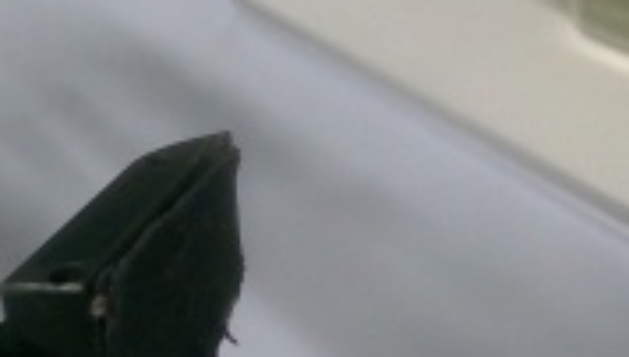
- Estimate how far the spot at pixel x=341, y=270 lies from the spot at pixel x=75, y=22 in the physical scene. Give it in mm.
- 205 millimeters
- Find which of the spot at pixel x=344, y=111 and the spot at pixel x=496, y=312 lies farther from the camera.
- the spot at pixel x=344, y=111
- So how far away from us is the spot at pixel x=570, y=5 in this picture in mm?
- 262 millimeters
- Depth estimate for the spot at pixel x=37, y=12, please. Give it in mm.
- 391 millimeters
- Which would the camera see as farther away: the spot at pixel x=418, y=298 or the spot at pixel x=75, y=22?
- the spot at pixel x=75, y=22
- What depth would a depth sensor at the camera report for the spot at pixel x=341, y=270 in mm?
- 242 millimeters
